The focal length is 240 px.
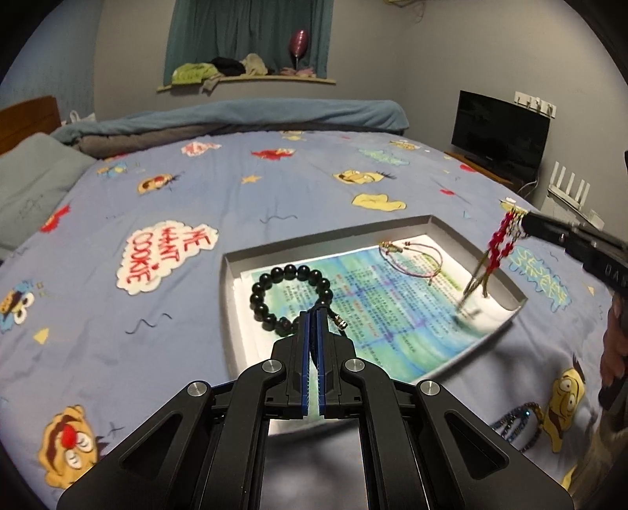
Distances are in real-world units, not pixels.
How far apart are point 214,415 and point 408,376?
0.165 metres

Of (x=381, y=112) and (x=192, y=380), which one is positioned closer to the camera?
(x=192, y=380)

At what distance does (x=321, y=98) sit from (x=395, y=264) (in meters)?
2.267

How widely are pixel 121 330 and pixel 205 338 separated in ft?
0.331

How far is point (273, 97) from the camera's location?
71.12 inches

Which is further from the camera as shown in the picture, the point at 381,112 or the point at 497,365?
the point at 381,112

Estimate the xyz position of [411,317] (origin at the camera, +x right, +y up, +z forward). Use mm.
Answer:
(99, -59, 226)

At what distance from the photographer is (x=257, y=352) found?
0.628ft

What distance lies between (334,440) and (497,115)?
5.772 ft

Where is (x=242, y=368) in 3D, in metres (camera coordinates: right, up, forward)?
(-0.055, -0.084, 0.167)

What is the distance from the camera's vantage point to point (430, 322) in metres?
0.219

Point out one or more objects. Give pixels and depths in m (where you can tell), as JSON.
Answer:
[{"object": "grey tray", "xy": [232, 275], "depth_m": 0.256}, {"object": "blue cartoon-print bedsheet", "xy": [196, 188], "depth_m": 0.449}, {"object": "monitor", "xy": [499, 133], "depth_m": 1.031}, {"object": "black bead bracelet", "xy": [291, 298]}, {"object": "thin pink cord bracelet", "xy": [408, 259]}, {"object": "metal clasp", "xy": [340, 324]}]

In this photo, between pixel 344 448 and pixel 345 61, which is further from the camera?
pixel 345 61

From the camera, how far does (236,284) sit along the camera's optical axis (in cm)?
25.2

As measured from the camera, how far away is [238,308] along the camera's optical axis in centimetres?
22.7

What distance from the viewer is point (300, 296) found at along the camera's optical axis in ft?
0.805

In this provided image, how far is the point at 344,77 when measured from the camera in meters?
1.846

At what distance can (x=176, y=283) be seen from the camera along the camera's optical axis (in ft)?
0.806
